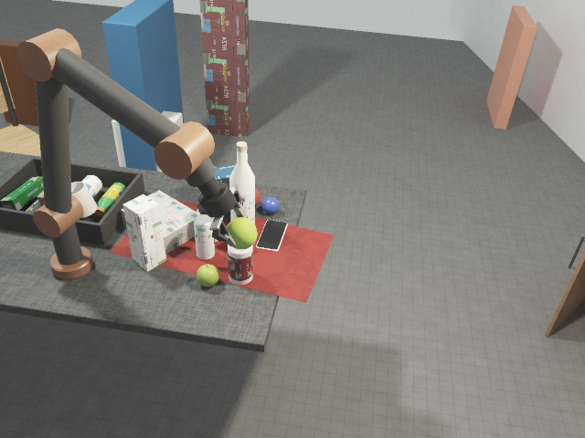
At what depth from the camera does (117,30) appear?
245.6 centimetres

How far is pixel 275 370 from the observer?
7.193ft

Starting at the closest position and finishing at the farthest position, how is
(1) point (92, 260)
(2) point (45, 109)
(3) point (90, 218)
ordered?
(2) point (45, 109)
(1) point (92, 260)
(3) point (90, 218)

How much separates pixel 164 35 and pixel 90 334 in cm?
150.6

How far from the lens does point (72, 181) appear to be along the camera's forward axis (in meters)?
1.91

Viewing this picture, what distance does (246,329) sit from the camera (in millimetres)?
1405

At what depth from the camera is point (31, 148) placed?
102.54 inches

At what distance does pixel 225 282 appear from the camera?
154.1 cm

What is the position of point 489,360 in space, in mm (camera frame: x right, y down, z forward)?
(824, 595, 2269)

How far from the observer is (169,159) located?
3.509 feet

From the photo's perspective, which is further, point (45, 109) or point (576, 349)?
point (576, 349)

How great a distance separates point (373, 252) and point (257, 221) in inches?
46.12

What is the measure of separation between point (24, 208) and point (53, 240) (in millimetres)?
382

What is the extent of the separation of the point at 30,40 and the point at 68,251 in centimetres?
59.8

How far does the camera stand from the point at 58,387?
2091 millimetres

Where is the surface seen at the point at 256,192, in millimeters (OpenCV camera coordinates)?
(-119, -86, 1806)

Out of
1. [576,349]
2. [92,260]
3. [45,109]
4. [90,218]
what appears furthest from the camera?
[576,349]

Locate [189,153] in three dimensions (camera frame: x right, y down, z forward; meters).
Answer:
(-0.197, -0.125, 1.050)

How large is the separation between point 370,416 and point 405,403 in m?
0.15

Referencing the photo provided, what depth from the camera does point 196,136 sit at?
108.1 cm

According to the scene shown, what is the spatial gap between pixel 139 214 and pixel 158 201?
11.59 inches

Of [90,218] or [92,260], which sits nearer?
[92,260]
